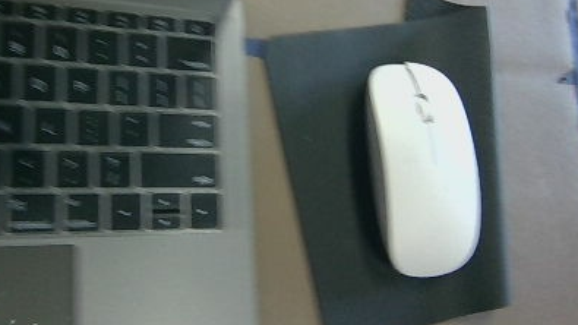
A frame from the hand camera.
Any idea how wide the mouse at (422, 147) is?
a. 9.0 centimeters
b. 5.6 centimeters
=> b. 5.6 centimeters
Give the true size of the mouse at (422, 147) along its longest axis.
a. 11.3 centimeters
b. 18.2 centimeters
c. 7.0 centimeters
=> a. 11.3 centimeters
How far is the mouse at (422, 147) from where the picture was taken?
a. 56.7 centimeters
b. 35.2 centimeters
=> b. 35.2 centimeters
